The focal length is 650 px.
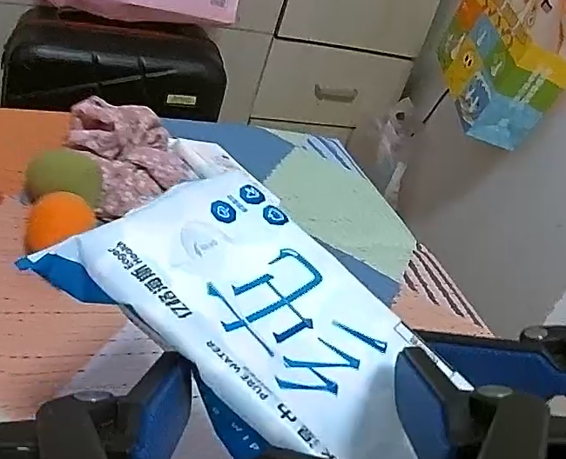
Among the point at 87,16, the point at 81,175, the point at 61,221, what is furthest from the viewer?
the point at 87,16

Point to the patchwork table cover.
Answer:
(2, 304)

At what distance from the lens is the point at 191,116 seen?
1.022 meters

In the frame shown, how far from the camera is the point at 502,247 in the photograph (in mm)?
1103

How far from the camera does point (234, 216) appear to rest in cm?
18.9

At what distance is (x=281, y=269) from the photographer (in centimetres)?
18.0

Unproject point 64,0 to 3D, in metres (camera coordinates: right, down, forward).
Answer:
(-0.341, -0.355, 0.927)

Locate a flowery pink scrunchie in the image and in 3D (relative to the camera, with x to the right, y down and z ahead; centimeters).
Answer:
(129, 156), at (-10.2, -4.8, 42.2)

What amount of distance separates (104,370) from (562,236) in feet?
2.793

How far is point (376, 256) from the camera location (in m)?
0.460

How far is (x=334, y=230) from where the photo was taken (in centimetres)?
47.0

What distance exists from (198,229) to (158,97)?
2.792 feet

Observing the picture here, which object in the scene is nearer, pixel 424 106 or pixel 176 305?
pixel 176 305

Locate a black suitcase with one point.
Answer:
(115, 69)

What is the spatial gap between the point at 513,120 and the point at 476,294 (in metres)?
0.340

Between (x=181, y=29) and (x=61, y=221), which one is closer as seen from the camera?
(x=61, y=221)

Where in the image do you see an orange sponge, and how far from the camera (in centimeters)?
[58,217], 33.7 centimeters

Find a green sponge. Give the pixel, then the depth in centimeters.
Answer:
(61, 175), 37.1 centimeters

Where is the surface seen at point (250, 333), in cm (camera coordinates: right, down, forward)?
(-0.8, 2.6, 16.1)

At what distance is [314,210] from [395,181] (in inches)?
35.93

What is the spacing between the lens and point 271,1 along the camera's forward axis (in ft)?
3.921

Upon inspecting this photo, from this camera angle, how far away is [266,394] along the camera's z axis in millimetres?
150
